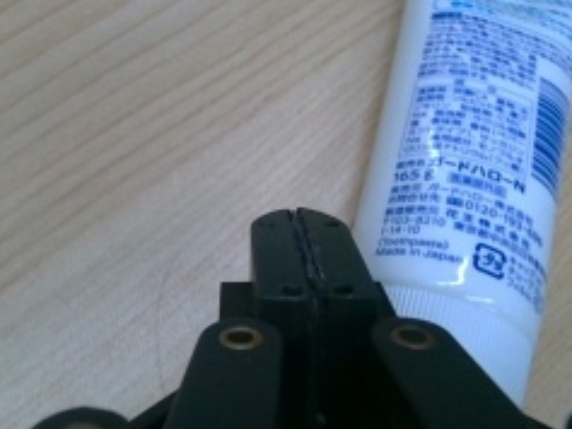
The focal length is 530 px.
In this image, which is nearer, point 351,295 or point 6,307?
point 351,295

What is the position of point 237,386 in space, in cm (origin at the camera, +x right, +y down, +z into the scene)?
(-0.6, 2.1, 6.2)

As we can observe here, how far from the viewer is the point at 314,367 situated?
3.10 inches

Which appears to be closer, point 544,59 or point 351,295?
point 351,295

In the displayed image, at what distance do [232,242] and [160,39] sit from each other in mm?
68

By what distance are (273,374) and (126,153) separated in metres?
0.10

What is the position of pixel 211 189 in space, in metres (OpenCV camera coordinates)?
(-0.020, -0.007, 0.140)

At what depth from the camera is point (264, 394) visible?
0.06 metres

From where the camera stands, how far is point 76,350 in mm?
121

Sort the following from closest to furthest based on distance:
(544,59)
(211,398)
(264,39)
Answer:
(211,398), (544,59), (264,39)

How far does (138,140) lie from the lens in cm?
14.2

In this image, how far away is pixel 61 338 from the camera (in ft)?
0.40

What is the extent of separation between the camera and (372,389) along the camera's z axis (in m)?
0.07

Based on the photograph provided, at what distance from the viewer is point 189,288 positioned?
0.13 metres

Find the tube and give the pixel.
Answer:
[474, 140]

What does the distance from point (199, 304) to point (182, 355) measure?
0.01 metres

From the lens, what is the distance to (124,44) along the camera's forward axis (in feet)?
0.50

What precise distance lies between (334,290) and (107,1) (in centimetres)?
12.6
